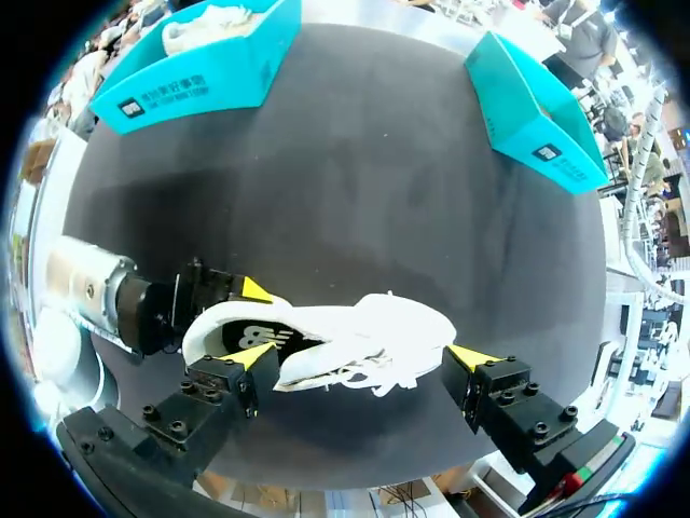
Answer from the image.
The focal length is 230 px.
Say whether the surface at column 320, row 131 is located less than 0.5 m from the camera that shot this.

yes

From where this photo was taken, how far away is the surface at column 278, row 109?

about 0.271 m

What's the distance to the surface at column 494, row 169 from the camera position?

about 0.334 m

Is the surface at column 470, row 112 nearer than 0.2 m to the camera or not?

no

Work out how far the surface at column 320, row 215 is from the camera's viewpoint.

about 0.276 m

